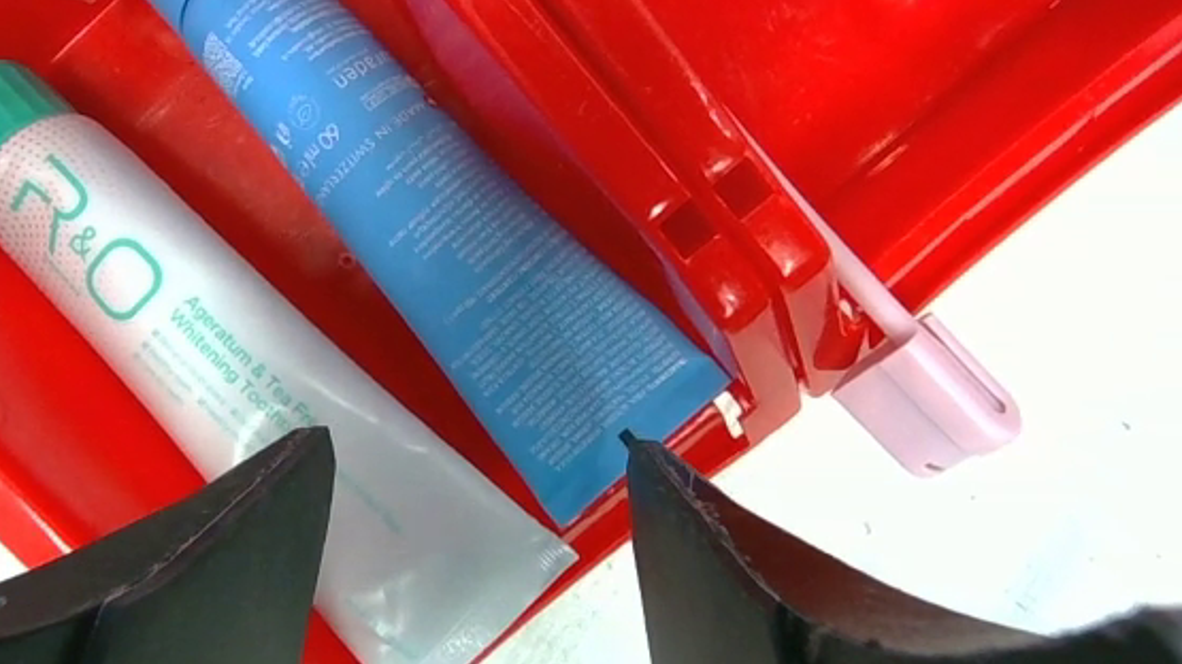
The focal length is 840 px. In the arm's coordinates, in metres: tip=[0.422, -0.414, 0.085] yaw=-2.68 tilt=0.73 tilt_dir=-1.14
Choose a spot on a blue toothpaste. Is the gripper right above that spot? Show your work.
Blue toothpaste: at (563, 360)
Going straight down, the gripper lands at: (478, 427)
Offset right in the image ≈ 0.017 m
Offset up in the image ≈ 0.014 m
Image right, in the arm's axes = (cos(yaw), sin(yaw)) = (cos(-2.68), sin(-2.68)) = (-0.895, -0.445)
Image up, in the arm's axes = (-sin(yaw), cos(yaw)) = (0.445, -0.895)
Move = offset right × image right + offset up × image up = 0.017 × (-0.895, -0.445) + 0.014 × (0.445, -0.895) = (-0.009, -0.020) m
New position = tip + move = (0.422, -0.414) + (-0.009, -0.020) = (0.413, -0.434) m
Distance to move = √((-0.009)² + (-0.020)²) = 0.022 m
Lined up (within 0.02 m)? 0.022 ≥ 0.02, so no
